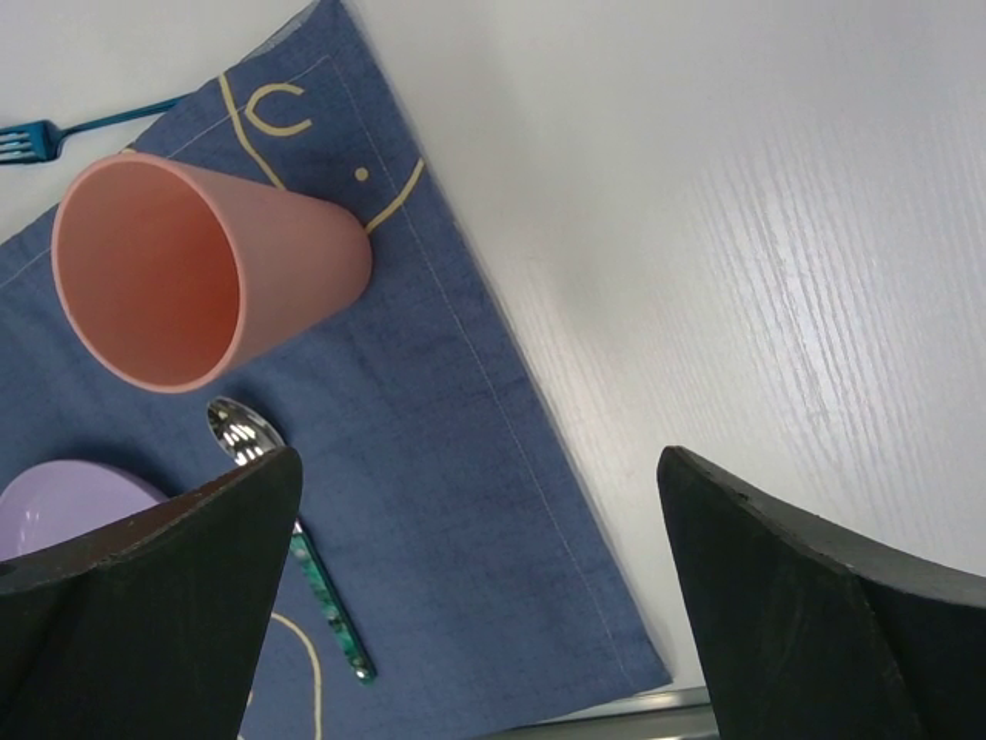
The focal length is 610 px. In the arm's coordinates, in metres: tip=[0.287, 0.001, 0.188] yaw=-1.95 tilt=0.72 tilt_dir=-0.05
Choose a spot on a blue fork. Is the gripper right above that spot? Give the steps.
Blue fork: pixel (28, 142)
Going straight down, the gripper lands at: (574, 350)
Error right in the picture ≈ -0.342 m
Error up in the picture ≈ 0.115 m
Picture right, in the arm's axes = (cos(yaw), sin(yaw)) = (cos(-1.95), sin(-1.95)) = (-0.370, -0.929)
Picture up, in the arm's axes = (-sin(yaw), cos(yaw)) = (0.929, -0.370)
Move = error right × picture right + error up × picture up = -0.342 × (-0.370, -0.929) + 0.115 × (0.929, -0.370) = (0.233, 0.275) m
New position = tip + move = (0.287, 0.001) + (0.233, 0.275) = (0.520, 0.276) m
Distance to move = √(0.233² + 0.275²) = 0.360 m
Lined up (within 0.02 m)? 0.360 ≥ 0.02, so no
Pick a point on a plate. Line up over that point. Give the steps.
Plate: pixel (59, 500)
Going straight down, the gripper lands at: (574, 350)
Error right in the picture ≈ -0.360 m
Error up in the picture ≈ -0.125 m
Picture right, in the arm's axes = (cos(yaw), sin(yaw)) = (cos(-1.95), sin(-1.95)) = (-0.370, -0.929)
Picture up, in the arm's axes = (-sin(yaw), cos(yaw)) = (0.929, -0.370)
Move = error right × picture right + error up × picture up = -0.360 × (-0.370, -0.929) + (-0.125) × (0.929, -0.370) = (0.017, 0.381) m
New position = tip + move = (0.287, 0.001) + (0.017, 0.381) = (0.304, 0.382) m
Distance to move = √(0.017² + 0.381²) = 0.381 m
Lined up already (within 0.02 m)? 0.381 ≥ 0.02, so no
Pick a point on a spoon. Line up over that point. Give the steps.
Spoon: pixel (244, 435)
Going straight down, the gripper lands at: (574, 350)
Error right in the picture ≈ -0.195 m
Error up in the picture ≈ -0.059 m
Picture right, in the arm's axes = (cos(yaw), sin(yaw)) = (cos(-1.95), sin(-1.95)) = (-0.370, -0.929)
Picture up, in the arm's axes = (-sin(yaw), cos(yaw)) = (0.929, -0.370)
Move = error right × picture right + error up × picture up = -0.195 × (-0.370, -0.929) + (-0.059) × (0.929, -0.370) = (0.017, 0.203) m
New position = tip + move = (0.287, 0.001) + (0.017, 0.203) = (0.304, 0.204) m
Distance to move = √(0.017² + 0.203²) = 0.204 m
Lined up already (within 0.02 m)? 0.204 ≥ 0.02, so no
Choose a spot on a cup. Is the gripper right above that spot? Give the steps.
Cup: pixel (190, 269)
Going straight down, the gripper lands at: (574, 350)
Error right in the picture ≈ -0.173 m
Error up in the picture ≈ 0.041 m
Picture right, in the arm's axes = (cos(yaw), sin(yaw)) = (cos(-1.95), sin(-1.95)) = (-0.370, -0.929)
Picture up, in the arm's axes = (-sin(yaw), cos(yaw)) = (0.929, -0.370)
Move = error right × picture right + error up × picture up = -0.173 × (-0.370, -0.929) + 0.041 × (0.929, -0.370) = (0.102, 0.146) m
New position = tip + move = (0.287, 0.001) + (0.102, 0.146) = (0.389, 0.147) m
Distance to move = √(0.102² + 0.146²) = 0.178 m
Lined up (within 0.02 m)? 0.178 ≥ 0.02, so no
